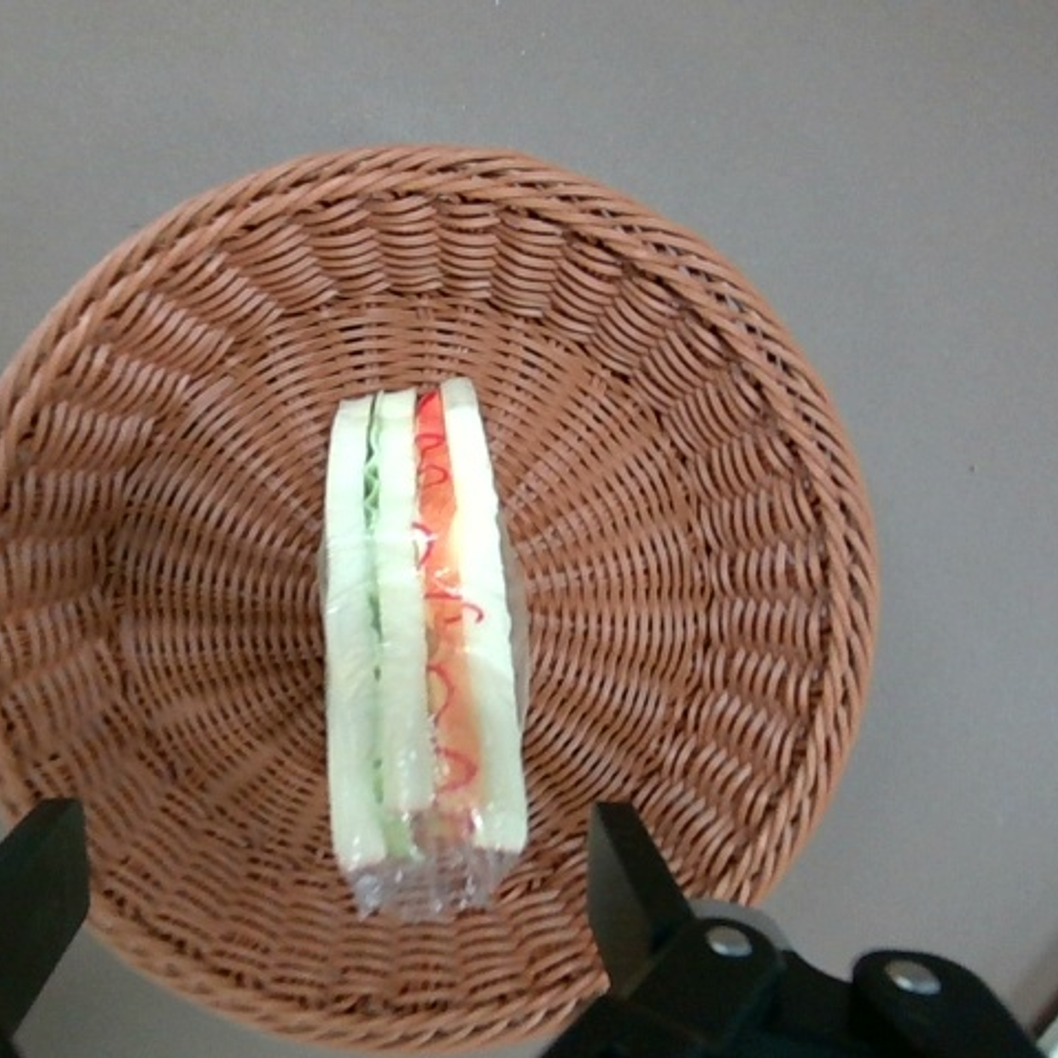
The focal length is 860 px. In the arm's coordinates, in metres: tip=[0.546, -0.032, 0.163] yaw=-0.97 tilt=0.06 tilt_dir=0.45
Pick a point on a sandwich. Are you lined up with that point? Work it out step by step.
Sandwich: pixel (419, 651)
Spot straight below the gripper: (356, 727)
Error right in the image ≈ 0.017 m
Error up in the image ≈ 0.018 m
Image right, in the arm's axes = (cos(yaw), sin(yaw)) = (cos(-0.97), sin(-0.97)) = (0.565, -0.825)
Image up, in the arm's axes = (-sin(yaw), cos(yaw)) = (0.825, 0.565)
Move = error right × image right + error up × image up = 0.017 × (0.565, -0.825) + 0.018 × (0.825, 0.565) = (0.024, -0.004) m
Target = tip + move = (0.546, -0.032) + (0.024, -0.004) = (0.570, -0.036) m
Length of the move = √(0.024² + (-0.004)²) = 0.024 m
Lined up (within 0.02 m)? 0.024 ≥ 0.02, so no
